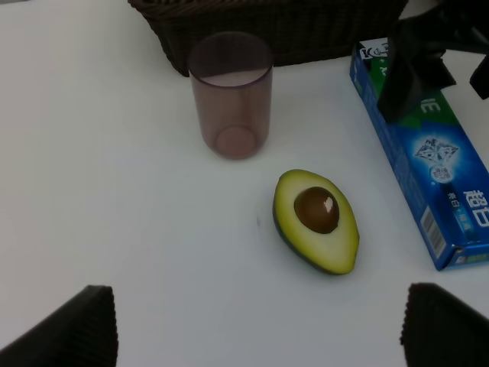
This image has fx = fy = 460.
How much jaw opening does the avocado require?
8.6 centimeters.
